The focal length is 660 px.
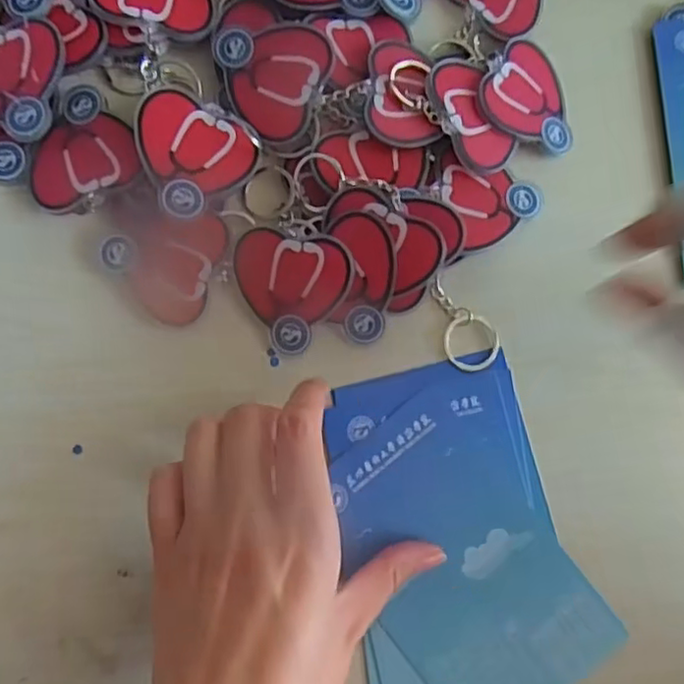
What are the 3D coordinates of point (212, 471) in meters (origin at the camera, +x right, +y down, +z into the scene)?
(-0.047, 0.047, 0.239)

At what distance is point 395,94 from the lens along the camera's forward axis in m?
0.288

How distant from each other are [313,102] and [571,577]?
0.765 feet

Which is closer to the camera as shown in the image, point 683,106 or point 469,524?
point 469,524

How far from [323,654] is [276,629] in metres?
0.019

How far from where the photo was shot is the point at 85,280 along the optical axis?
0.921ft

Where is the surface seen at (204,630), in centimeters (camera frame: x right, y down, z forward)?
(-4.4, 9.3, 21.2)

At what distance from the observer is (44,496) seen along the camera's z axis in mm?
267

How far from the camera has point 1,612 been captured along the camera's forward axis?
0.850 ft

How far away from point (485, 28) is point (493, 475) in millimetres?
210

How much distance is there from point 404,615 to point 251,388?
0.373ft

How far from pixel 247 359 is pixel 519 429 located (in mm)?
123

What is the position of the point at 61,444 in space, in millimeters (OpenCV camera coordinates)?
(-115, 42, 271)

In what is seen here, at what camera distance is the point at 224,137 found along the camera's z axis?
0.925 ft

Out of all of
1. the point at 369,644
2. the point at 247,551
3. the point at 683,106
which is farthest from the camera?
the point at 683,106

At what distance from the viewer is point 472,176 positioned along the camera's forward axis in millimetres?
296

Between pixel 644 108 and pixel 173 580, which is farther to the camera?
pixel 644 108

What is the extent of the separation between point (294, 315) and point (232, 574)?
0.354 ft

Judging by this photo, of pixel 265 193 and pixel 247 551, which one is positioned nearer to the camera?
pixel 247 551

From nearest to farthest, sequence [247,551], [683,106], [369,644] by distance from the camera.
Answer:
[247,551]
[369,644]
[683,106]

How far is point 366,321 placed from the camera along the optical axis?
283 mm

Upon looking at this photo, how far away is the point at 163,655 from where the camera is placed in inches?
8.64

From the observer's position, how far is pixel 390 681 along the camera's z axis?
267 millimetres
